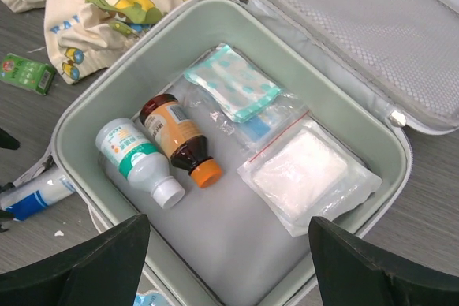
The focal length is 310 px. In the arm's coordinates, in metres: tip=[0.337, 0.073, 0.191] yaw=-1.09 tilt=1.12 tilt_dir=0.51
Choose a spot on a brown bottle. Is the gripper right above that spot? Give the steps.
Brown bottle: at (176, 132)
Going straight down, the gripper lands at: (243, 243)
Error right in the picture ≈ -0.061 m
Error up in the picture ≈ 0.103 m
Picture right, in the arm's axes = (cos(yaw), sin(yaw)) = (cos(-1.09), sin(-1.09)) = (0.462, -0.887)
Picture up, in the arm's axes = (-sin(yaw), cos(yaw)) = (0.887, 0.462)
Move = error right · picture right + error up · picture up = -0.061 · (0.462, -0.887) + 0.103 · (0.887, 0.462) = (0.063, 0.102) m
Goal = tip + move = (0.337, 0.073) + (0.063, 0.102) = (0.400, 0.175) m
Distance to move = √(0.063² + 0.102²) = 0.120 m
Lined up (within 0.02 m)? 0.120 ≥ 0.02, so no
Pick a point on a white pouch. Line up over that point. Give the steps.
White pouch: at (304, 174)
Going straight down, the gripper lands at: (243, 243)
Error right in the picture ≈ 0.061 m
Error up in the picture ≈ 0.064 m
Picture right, in the arm's axes = (cos(yaw), sin(yaw)) = (cos(-1.09), sin(-1.09)) = (0.462, -0.887)
Picture up, in the arm's axes = (-sin(yaw), cos(yaw)) = (0.887, 0.462)
Move = error right · picture right + error up · picture up = 0.061 · (0.462, -0.887) + 0.064 · (0.887, 0.462) = (0.085, -0.025) m
Goal = tip + move = (0.337, 0.073) + (0.085, -0.025) = (0.422, 0.048) m
Distance to move = √(0.085² + (-0.025)²) = 0.089 m
Lined up before the move (within 0.02 m)? 0.089 ≥ 0.02, so no
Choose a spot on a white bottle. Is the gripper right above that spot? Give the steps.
White bottle: at (121, 142)
Going straight down, the gripper lands at: (243, 243)
Error right in the picture ≈ -0.116 m
Error up in the picture ≈ 0.096 m
Picture right, in the arm's axes = (cos(yaw), sin(yaw)) = (cos(-1.09), sin(-1.09)) = (0.462, -0.887)
Picture up, in the arm's axes = (-sin(yaw), cos(yaw)) = (0.887, 0.462)
Move = error right · picture right + error up · picture up = -0.116 · (0.462, -0.887) + 0.096 · (0.887, 0.462) = (0.032, 0.147) m
Goal = tip + move = (0.337, 0.073) + (0.032, 0.147) = (0.369, 0.220) m
Distance to move = √(0.032² + 0.147²) = 0.150 m
Lined up (within 0.02 m)? 0.150 ≥ 0.02, so no
